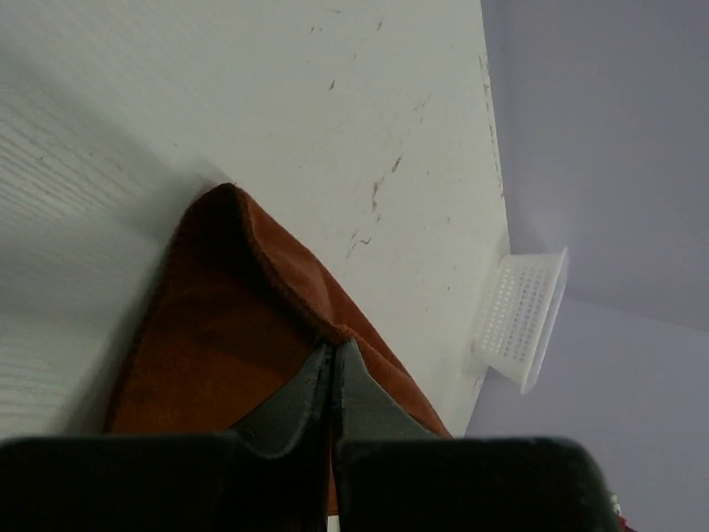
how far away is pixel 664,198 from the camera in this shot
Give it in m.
0.592 m
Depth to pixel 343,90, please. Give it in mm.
259 mm
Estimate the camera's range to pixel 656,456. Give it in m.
0.881 m
